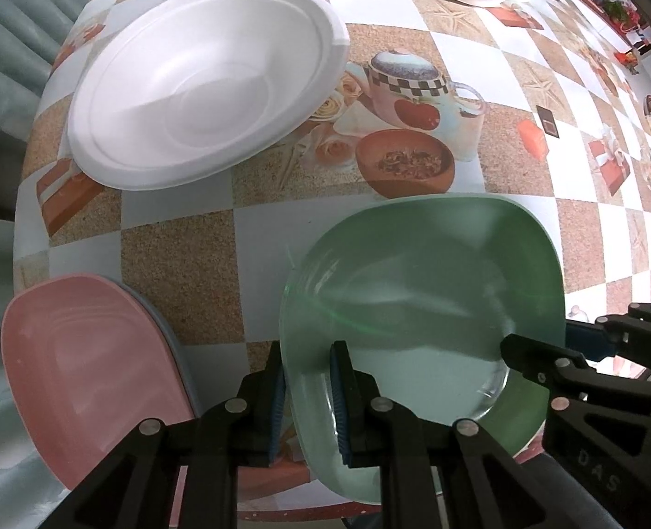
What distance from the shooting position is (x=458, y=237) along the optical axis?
11.0cm

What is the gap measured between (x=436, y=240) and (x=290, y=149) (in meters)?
0.08

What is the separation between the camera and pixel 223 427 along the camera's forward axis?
0.06 m

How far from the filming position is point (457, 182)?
0.13 m

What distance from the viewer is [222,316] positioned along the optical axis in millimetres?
123

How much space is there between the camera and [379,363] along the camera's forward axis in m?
0.11

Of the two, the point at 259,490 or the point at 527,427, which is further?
the point at 259,490

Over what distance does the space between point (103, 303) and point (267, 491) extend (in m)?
0.13

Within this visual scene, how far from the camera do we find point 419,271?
0.11m

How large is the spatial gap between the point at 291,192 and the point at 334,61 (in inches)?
2.47

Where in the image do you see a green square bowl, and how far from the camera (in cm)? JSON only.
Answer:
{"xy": [422, 298], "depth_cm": 11.4}

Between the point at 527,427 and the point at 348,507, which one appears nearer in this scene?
the point at 527,427

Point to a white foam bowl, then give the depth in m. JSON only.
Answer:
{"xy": [205, 80], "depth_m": 0.126}

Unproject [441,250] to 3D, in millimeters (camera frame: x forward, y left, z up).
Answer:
(112, -48, 6)

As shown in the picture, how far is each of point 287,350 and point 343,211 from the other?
66 millimetres

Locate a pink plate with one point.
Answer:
(84,361)

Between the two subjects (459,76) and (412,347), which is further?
(459,76)

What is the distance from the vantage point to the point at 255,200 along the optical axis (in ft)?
0.41

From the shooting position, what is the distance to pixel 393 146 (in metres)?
0.13

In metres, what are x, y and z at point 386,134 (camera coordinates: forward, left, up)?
(0.130, -0.031, 0.065)
